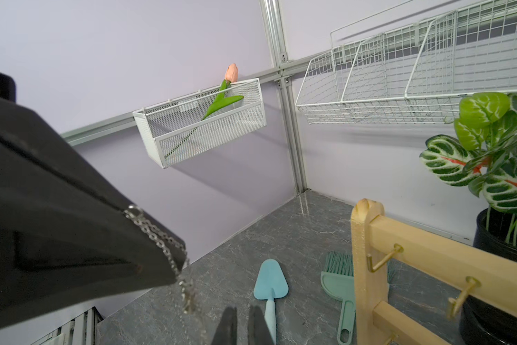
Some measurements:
Input: If you packed items into a bag while scanning the picture left to right, would the teal trowel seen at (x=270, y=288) go in after the gold hook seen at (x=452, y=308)?
Output: No
Input: If the rule is 'grab the teal trowel unless it is farther from the camera than the gold hook', should the teal trowel be grabbed?
Output: No
Input: Which border of the frame, right or left, lies nearest the gold hook?
Output: Right
Input: If the gold hook were moved to exactly where the teal trowel is, would it look bigger in the photo?
Output: No
Input: Which way, left or right, would I slide the gripper in a photo edit to move it away from the teal trowel?
Output: Left
